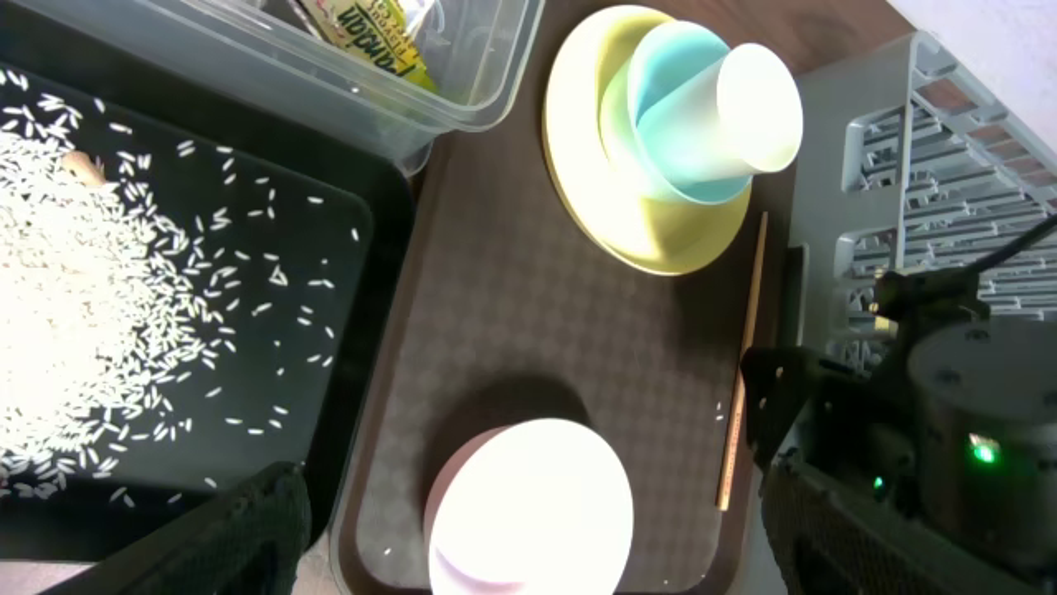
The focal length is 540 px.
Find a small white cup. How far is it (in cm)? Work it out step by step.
Pixel: (720, 131)
Edges: (663, 174), (795, 83)
Apparent size = √((795 − 663)² + (174 − 83)²) = 160 px
Physical size ≈ 9.6 cm
Distance = focal length × physical size / apparent size = 540 × 9.6 / 160 = 32.4 cm
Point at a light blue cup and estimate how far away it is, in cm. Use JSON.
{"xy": [681, 48], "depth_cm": 35.5}
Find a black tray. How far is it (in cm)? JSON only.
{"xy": [71, 528], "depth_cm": 21.5}
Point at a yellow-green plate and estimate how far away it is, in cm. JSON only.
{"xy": [666, 237], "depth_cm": 38.4}
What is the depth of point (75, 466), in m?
0.221
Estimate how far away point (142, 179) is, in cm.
23.7
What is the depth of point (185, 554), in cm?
6.7
